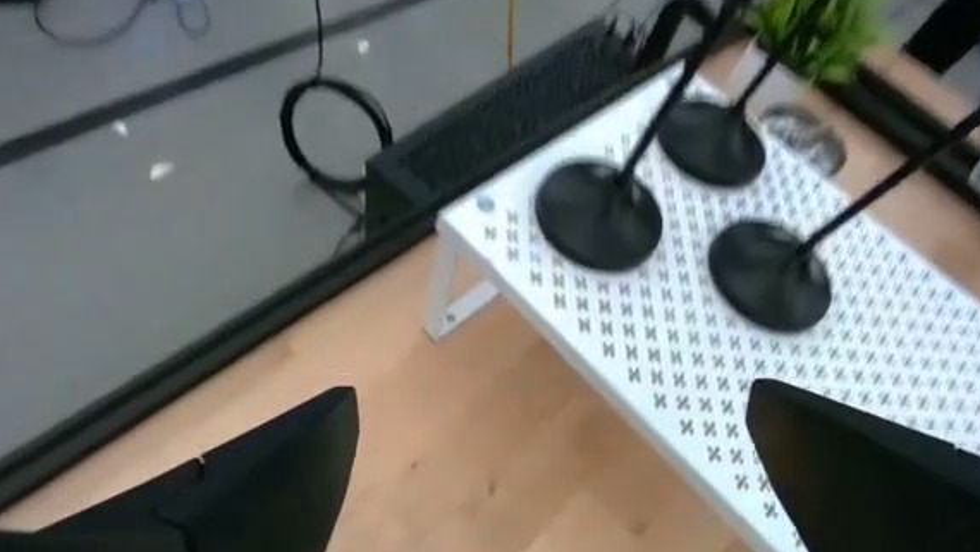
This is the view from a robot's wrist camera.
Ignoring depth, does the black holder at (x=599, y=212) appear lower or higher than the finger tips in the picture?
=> higher
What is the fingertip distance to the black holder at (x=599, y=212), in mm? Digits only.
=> 179
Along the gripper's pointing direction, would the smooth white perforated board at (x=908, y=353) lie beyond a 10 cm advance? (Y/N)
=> Y
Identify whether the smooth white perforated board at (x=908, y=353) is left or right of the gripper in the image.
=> right
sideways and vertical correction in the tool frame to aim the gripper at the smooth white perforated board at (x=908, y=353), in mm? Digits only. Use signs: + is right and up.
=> [208, -69]
